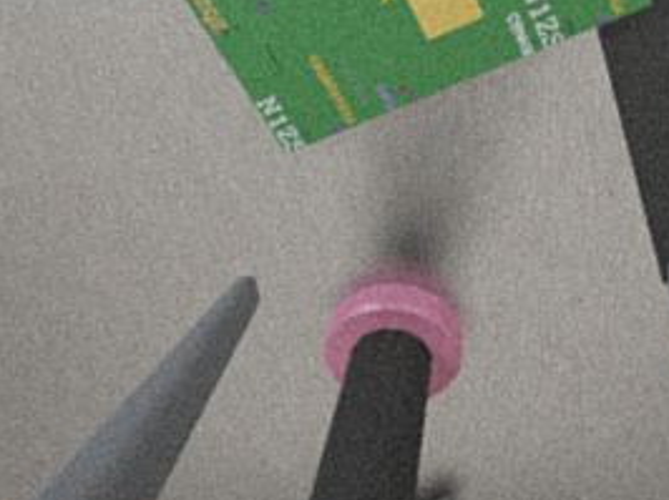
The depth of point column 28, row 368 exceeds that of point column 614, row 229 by 17.1 centimetres.
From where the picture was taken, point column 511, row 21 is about 28.9 centimetres away.
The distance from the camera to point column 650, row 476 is 47.9 centimetres.
